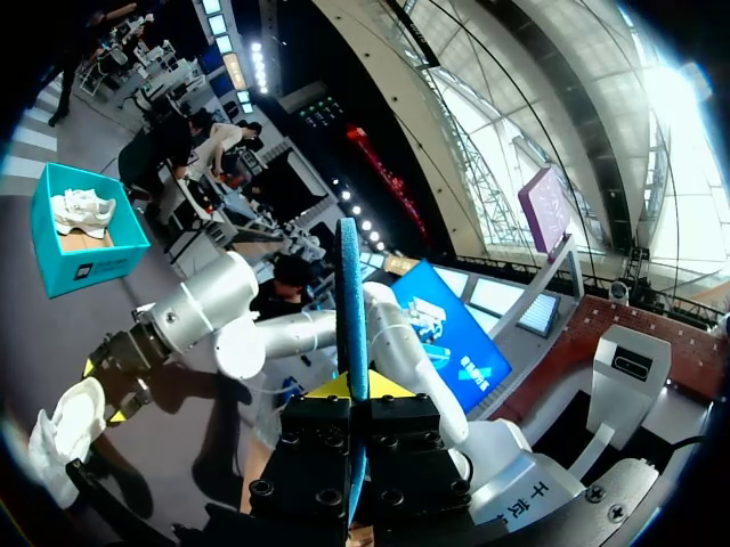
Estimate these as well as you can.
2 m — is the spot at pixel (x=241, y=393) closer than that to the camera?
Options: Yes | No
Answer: Yes
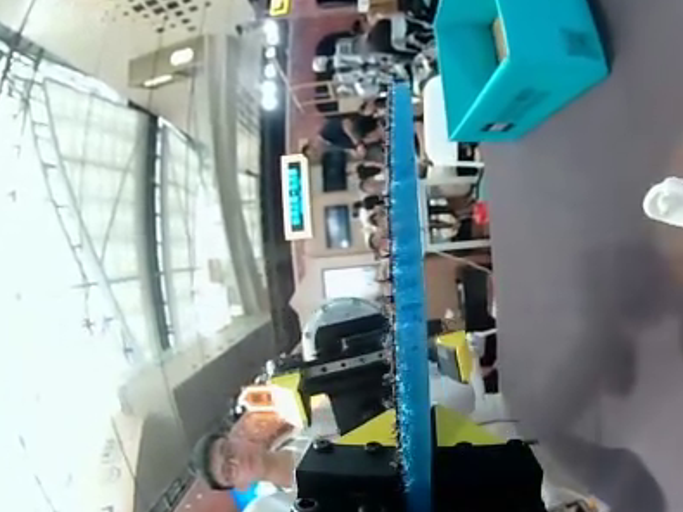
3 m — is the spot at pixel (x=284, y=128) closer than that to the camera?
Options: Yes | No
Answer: No
